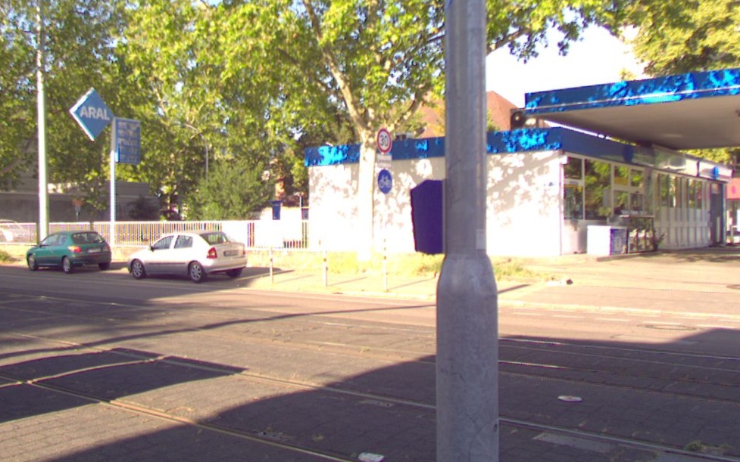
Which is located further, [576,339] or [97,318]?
[97,318]

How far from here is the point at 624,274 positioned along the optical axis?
19677 millimetres

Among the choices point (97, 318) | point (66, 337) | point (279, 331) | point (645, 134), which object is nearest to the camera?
point (66, 337)

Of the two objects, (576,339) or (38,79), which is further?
(38,79)

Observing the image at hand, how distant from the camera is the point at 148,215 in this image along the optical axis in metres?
53.3

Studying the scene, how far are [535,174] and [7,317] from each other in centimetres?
1719

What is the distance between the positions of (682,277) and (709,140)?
1595 cm

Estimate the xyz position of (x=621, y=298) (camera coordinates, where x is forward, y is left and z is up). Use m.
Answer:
(15.97, -4.93, -1.30)

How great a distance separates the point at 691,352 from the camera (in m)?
8.47

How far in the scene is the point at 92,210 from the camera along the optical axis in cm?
4975

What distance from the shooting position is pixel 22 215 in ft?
156

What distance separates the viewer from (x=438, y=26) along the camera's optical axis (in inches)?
74.7

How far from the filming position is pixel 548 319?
41.3 ft

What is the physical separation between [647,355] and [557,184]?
1598 cm

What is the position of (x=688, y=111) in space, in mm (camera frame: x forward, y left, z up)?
(24482, -9544, 3556)

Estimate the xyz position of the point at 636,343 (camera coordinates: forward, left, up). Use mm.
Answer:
(9044, -2945, -1232)

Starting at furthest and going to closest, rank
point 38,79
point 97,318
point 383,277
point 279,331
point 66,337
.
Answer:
point 38,79, point 383,277, point 97,318, point 279,331, point 66,337

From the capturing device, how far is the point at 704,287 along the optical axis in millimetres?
17579

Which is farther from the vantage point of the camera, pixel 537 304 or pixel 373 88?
pixel 373 88

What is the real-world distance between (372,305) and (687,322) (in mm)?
5306

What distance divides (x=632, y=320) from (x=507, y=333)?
134 inches

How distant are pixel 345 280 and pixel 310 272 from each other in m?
2.15

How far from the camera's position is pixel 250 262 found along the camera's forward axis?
82.5 feet
